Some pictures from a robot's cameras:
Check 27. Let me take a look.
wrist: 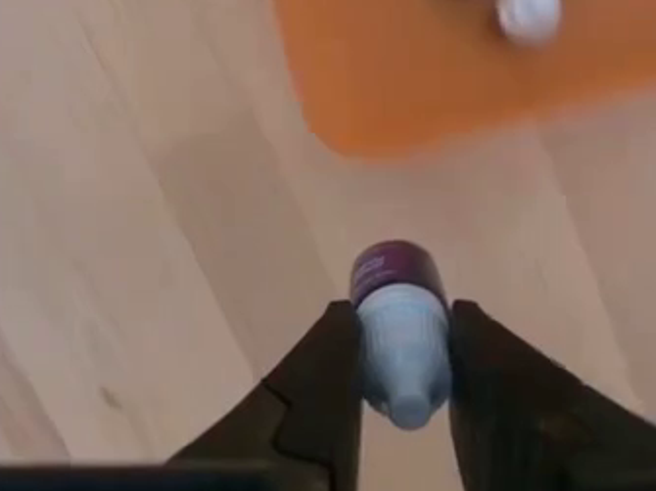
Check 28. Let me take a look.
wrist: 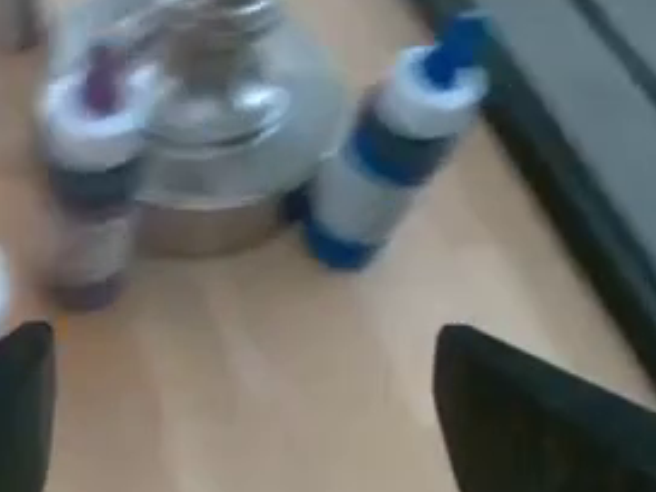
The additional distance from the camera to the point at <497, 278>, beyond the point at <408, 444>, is 52 mm.
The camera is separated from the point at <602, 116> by 1698 mm.
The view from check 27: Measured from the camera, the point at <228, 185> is 252 mm away.
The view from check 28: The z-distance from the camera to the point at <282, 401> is 289 mm.
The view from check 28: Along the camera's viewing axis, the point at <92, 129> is 206 mm out.
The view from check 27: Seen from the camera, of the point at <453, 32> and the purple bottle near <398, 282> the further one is the point at <453, 32>.
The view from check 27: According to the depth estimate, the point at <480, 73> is 232 mm from the camera.
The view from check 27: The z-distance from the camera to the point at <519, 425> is 69 mm.
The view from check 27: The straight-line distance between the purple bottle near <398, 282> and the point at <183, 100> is 168 mm.
